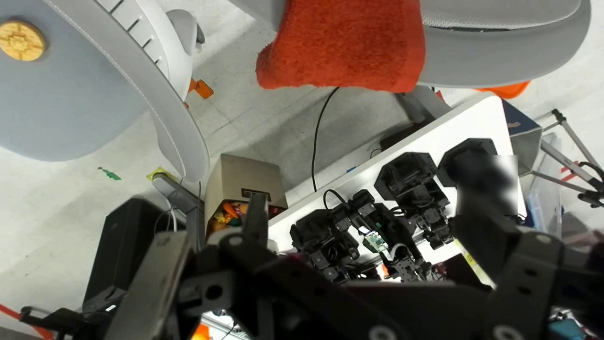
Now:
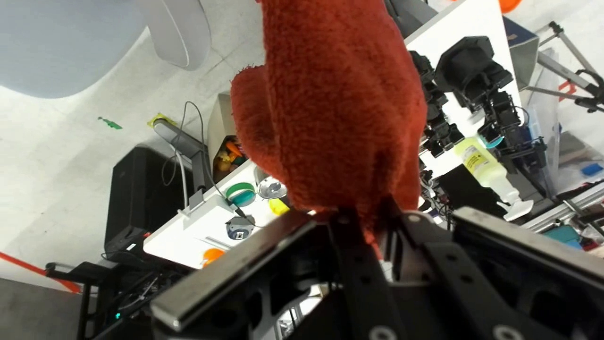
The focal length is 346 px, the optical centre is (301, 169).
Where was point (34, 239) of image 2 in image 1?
[14, 282]
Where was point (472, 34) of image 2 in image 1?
[475, 136]
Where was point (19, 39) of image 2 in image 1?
[26, 107]
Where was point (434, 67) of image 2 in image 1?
[436, 164]
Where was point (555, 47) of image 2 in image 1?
[557, 133]
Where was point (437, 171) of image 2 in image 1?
[436, 260]
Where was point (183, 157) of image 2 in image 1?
[179, 211]
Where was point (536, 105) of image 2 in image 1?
[538, 189]
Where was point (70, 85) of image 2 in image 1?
[70, 151]
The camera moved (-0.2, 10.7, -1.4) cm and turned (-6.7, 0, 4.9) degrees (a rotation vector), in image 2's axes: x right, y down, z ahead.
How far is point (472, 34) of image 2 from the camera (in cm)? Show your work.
Match in image 1: (475, 136)
Lens distortion: small
Corrected for the turn = (475, 136) rotated by (6.7, 0, -4.9) degrees = (473, 79)
Shift in y = 79 - 34 = 45 px
Pixels from centre = 79 - 169 = -90 px
Depth = (focal length * move down - pixels from centre * move ahead) / shift = (346 * 10.7 - (-90) * (-1.4)) / 45 = (3702.2 - 126) / 45 = 3576.2 / 45 = 79.5 cm
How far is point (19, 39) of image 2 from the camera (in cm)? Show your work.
Match in image 1: (26, 107)
Lens distortion: small
Corrected for the turn = (26, 107) rotated by (6.7, 0, -4.9) degrees = (13, 89)
Shift in y = 89 - 39 = 50 px
Pixels from centre = 89 - 169 = -80 px
Depth = (focal length * move down - pixels from centre * move ahead) / shift = (346 * 10.7 - (-80) * (-1.4)) / 50 = (3702.2 - 112) / 50 = 3590.2 / 50 = 71.8 cm
